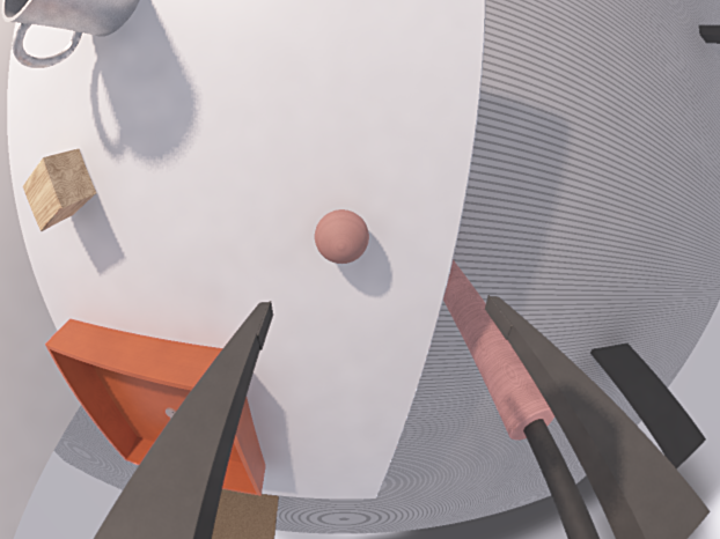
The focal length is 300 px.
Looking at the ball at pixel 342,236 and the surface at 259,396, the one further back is the surface at 259,396.
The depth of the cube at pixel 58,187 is 15.5cm.
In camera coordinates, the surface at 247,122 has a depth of 19.7cm.
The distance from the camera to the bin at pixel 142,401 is 33.9cm.
